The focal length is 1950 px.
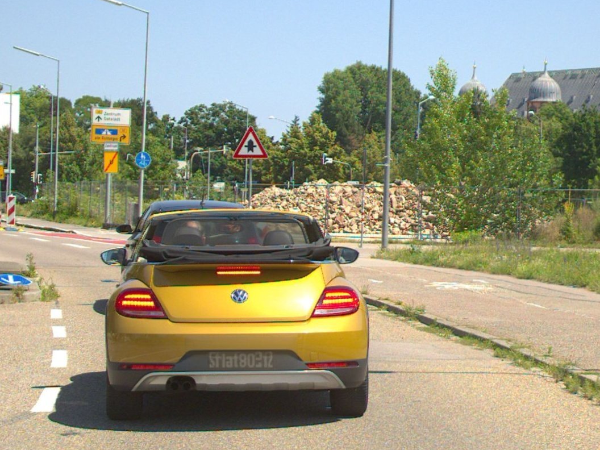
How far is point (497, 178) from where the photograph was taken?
6903 centimetres

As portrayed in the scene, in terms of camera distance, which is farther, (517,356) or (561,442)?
(517,356)

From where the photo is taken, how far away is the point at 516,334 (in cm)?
2110

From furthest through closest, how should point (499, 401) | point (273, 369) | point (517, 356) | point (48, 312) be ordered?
1. point (48, 312)
2. point (517, 356)
3. point (499, 401)
4. point (273, 369)

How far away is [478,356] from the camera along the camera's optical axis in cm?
1914

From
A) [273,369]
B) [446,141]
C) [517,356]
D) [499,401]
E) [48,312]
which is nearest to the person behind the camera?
[273,369]

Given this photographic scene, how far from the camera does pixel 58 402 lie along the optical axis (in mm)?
14670

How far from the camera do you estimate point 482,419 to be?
13.7m

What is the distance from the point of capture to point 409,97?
151 ft

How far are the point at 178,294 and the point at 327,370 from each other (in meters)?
1.08

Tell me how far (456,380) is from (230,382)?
4507mm

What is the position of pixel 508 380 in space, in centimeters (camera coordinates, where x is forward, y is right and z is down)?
(1633, 176, 131)

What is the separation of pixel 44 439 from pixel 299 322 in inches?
72.2

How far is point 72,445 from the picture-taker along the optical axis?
1230 centimetres

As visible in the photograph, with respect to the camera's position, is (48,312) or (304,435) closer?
(304,435)

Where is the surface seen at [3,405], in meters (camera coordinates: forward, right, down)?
(14.46, -2.18, 1.32)

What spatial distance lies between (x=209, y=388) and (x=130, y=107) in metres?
68.7

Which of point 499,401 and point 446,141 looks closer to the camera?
point 499,401

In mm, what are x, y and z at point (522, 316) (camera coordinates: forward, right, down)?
(24105, 2764, 1136)

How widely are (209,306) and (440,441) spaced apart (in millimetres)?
1694

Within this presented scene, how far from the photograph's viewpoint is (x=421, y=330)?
2253 centimetres

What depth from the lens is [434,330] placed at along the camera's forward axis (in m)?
22.7

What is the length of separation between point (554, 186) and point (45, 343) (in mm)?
50680
